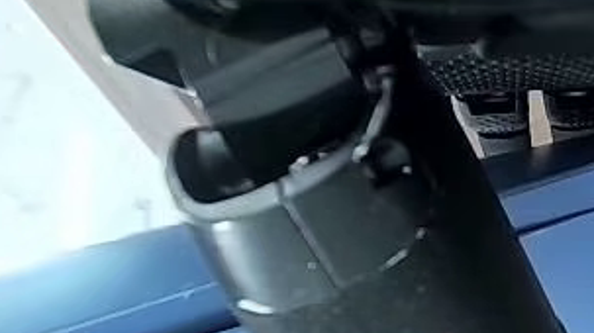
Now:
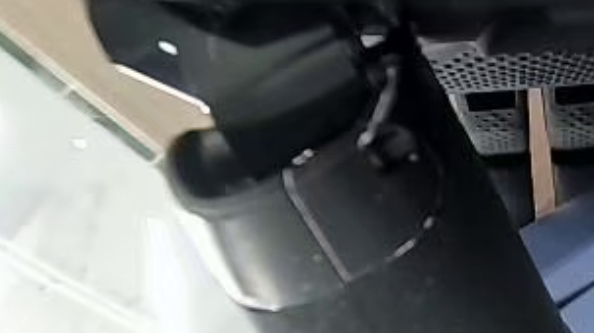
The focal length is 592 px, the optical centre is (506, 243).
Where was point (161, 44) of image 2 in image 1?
on the gripper
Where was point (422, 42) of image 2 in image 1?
on the gripper
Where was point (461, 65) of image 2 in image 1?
on the gripper
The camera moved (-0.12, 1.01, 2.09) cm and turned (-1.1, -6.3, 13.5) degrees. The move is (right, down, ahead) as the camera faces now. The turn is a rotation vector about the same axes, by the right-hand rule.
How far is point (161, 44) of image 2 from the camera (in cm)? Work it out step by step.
Same point in image 1: it moves with the camera, so can't triangulate
Depth: about 5.2 cm
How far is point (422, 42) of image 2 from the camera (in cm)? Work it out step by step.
Same point in image 1: it moves with the camera, so can't triangulate
Depth: about 6.1 cm
